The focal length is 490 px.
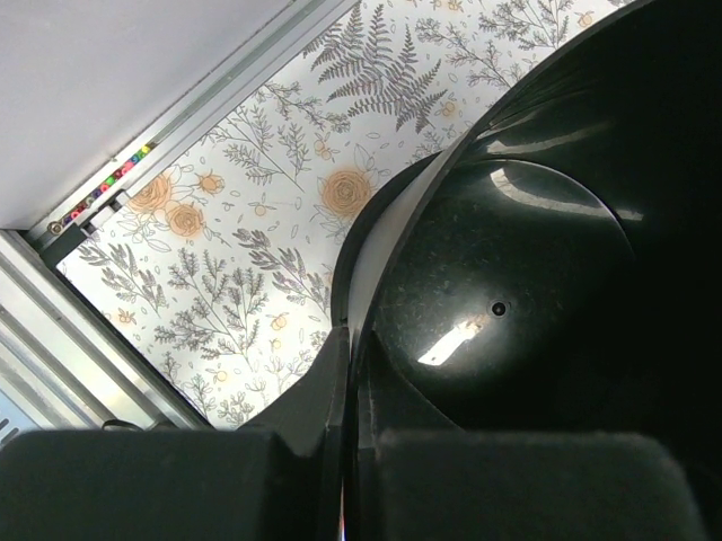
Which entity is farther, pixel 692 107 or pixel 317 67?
pixel 317 67

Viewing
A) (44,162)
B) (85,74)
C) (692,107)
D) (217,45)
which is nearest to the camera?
(692,107)

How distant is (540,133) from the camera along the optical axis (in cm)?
20.6

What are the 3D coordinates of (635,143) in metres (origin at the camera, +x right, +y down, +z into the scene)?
(0.115, -0.053, 0.201)

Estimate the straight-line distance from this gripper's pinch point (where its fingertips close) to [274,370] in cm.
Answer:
29.6

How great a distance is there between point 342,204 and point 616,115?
0.890 feet

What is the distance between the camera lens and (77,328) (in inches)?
16.01

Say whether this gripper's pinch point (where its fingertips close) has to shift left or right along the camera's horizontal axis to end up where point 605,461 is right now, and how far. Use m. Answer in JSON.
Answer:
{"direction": "right", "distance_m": 0.017}

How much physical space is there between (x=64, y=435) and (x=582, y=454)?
0.036m

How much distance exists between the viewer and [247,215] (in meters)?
0.424

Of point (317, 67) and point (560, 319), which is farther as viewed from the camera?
point (317, 67)

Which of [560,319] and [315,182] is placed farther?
[315,182]

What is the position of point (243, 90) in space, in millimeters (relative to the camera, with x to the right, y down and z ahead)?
(-103, -158, 426)

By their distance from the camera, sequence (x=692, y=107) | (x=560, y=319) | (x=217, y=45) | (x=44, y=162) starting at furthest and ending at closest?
(x=217, y=45) → (x=44, y=162) → (x=560, y=319) → (x=692, y=107)

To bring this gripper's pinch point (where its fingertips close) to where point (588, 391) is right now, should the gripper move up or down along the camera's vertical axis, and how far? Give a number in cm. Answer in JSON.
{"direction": "down", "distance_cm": 3.8}

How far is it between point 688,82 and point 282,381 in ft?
1.180

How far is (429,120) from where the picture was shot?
1.449ft

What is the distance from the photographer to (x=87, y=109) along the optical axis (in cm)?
36.3

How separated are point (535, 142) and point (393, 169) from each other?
233 millimetres

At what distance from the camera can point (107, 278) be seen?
16.16 inches

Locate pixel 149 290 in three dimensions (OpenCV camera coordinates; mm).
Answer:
(-181, 17, 415)

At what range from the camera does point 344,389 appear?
0.095m

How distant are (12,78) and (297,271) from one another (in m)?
0.236

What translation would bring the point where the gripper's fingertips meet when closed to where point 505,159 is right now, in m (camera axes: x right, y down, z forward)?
(0.068, -0.071, 0.074)

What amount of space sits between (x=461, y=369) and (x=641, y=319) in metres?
0.093

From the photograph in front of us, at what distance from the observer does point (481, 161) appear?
22.1 centimetres

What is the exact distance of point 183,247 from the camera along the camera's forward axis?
418 mm
